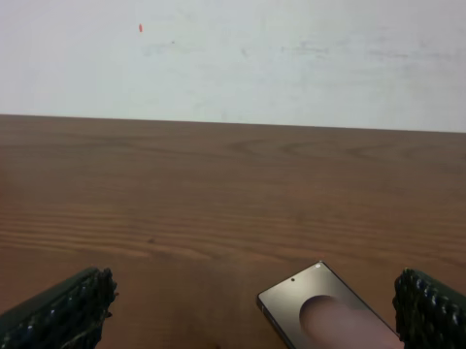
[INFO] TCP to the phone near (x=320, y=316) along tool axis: 11.1 centimetres.
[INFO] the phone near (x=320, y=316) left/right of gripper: Right.
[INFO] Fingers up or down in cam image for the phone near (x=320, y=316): Down.
